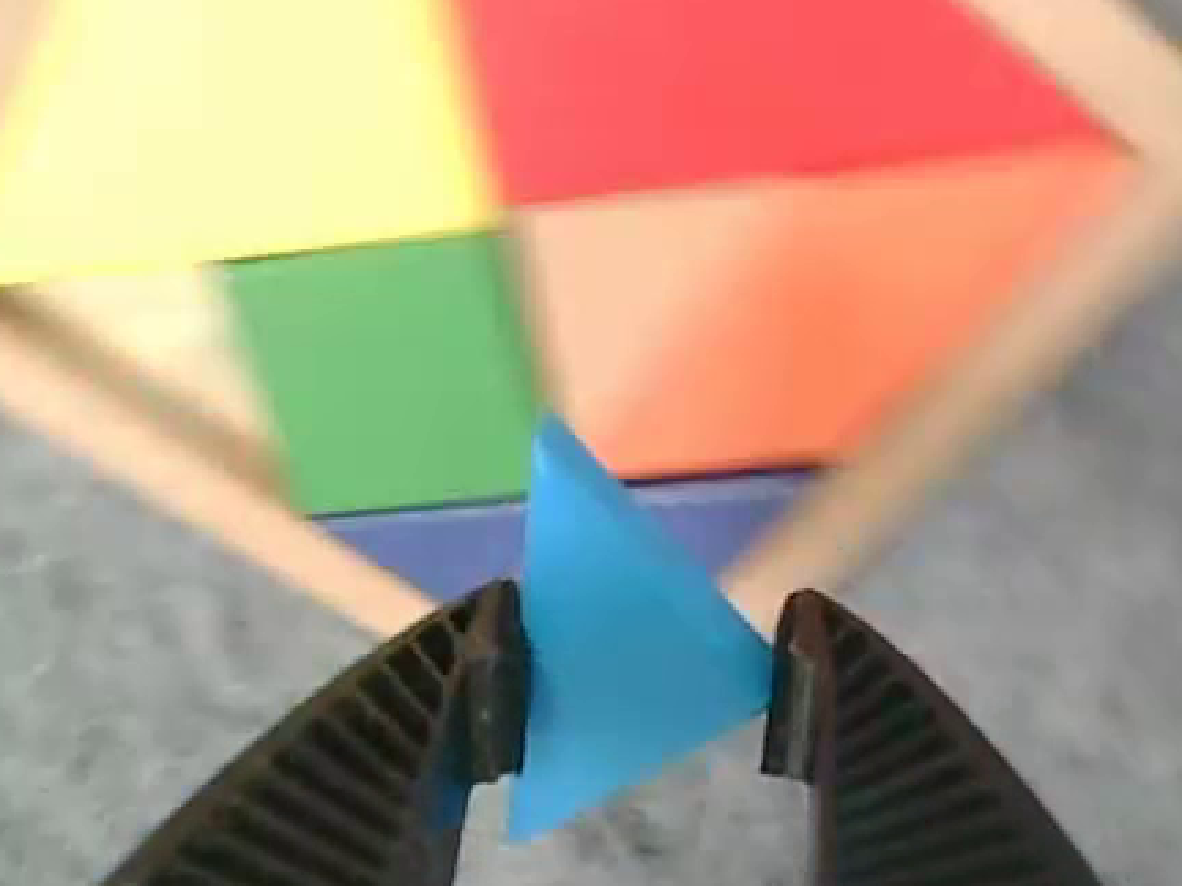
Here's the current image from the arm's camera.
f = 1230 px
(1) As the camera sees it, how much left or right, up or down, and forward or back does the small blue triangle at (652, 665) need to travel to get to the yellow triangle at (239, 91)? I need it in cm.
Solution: 4.7 centimeters left, 6.3 centimeters up, 1.3 centimeters forward.
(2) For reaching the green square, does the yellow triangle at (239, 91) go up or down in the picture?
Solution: Down.
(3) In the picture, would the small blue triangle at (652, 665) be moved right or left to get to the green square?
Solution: Left.
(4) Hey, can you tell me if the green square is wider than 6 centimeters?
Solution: No.
